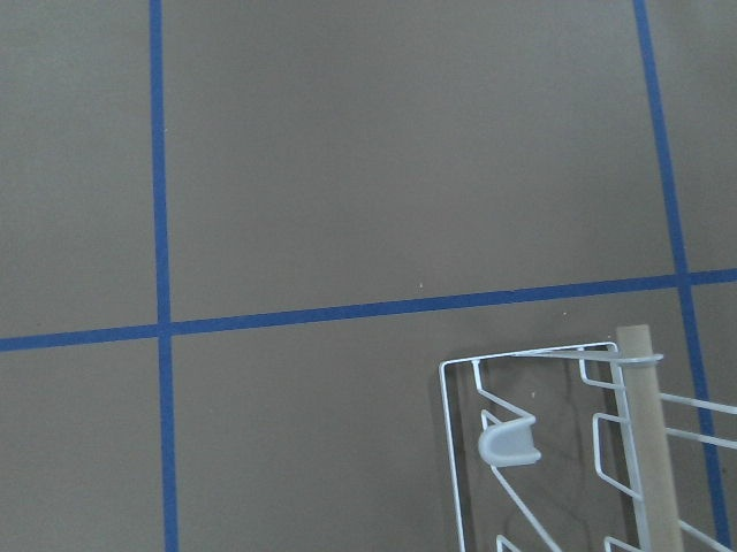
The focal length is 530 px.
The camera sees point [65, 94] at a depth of 44.1 cm.
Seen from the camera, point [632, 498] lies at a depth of 39.0 cm.
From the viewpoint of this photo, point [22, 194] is 43.0 cm away.
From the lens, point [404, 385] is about 40.5 cm away.
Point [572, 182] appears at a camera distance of 42.5 cm.
